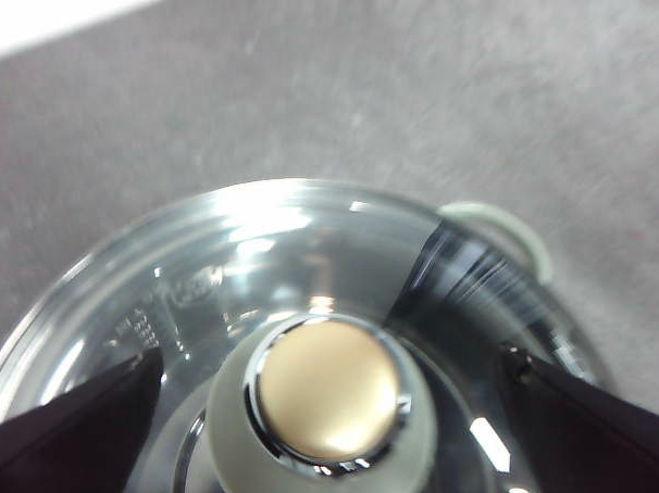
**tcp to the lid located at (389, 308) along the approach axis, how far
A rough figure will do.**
Approx. 5 inches.

